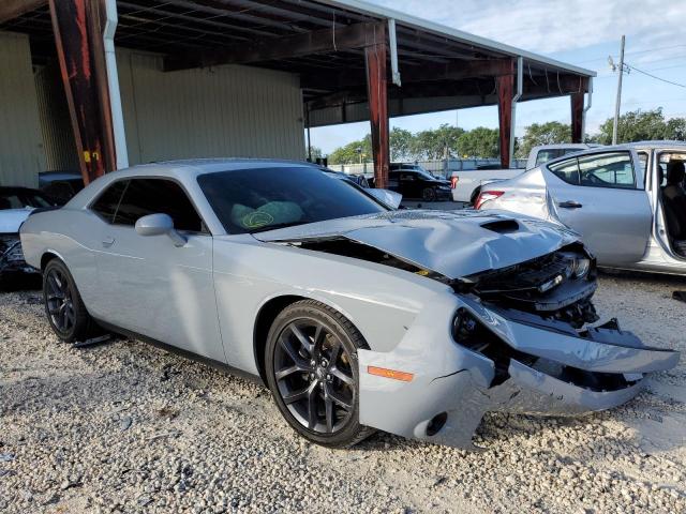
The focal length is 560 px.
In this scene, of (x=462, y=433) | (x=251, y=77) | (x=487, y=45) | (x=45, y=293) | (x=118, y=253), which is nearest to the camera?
(x=462, y=433)

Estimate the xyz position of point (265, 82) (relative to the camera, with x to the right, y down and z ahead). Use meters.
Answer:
(-3.19, -7.15, 23.16)

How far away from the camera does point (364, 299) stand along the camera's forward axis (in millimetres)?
2561

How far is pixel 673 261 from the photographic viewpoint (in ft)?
18.2

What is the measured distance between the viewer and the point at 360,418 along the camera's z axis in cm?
260

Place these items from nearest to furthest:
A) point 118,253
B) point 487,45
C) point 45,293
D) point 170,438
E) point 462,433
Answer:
1. point 462,433
2. point 170,438
3. point 118,253
4. point 45,293
5. point 487,45

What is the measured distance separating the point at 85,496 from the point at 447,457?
167 centimetres

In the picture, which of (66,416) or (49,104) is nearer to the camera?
(66,416)

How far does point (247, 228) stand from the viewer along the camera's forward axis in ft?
11.0

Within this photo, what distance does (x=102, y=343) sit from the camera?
4.69 m

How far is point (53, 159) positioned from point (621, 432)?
2084 cm

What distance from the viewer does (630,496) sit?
2350 millimetres

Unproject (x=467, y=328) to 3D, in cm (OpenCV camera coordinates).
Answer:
(55, 32, 250)

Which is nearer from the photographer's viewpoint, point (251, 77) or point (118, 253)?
point (118, 253)

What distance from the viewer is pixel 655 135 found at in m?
61.8

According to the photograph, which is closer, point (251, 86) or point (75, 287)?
point (75, 287)

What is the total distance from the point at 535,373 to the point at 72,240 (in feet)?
11.8

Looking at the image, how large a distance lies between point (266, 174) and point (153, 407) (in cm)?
169

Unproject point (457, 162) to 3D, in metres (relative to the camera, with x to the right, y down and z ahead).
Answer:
(8.25, -6.86, 40.75)

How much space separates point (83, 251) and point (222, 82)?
1857 cm

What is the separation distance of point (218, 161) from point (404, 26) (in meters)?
13.3

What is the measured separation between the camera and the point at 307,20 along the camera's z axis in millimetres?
15281

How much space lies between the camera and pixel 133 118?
18859mm
